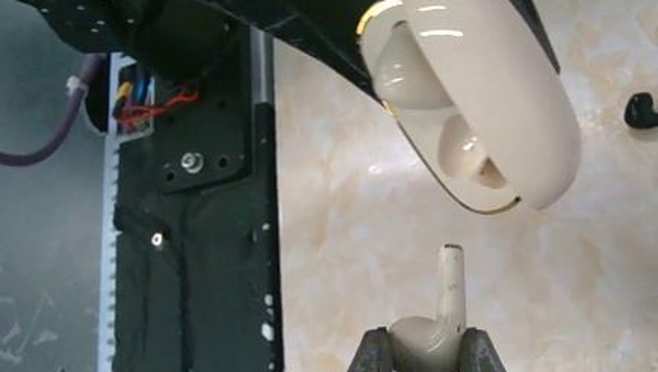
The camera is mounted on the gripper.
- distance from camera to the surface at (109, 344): 43.5 centimetres
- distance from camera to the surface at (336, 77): 41.6 centimetres
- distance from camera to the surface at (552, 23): 35.3 centimetres
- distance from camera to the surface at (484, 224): 33.8 centimetres
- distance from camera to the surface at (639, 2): 33.2 centimetres
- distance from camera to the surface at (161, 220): 44.5 centimetres
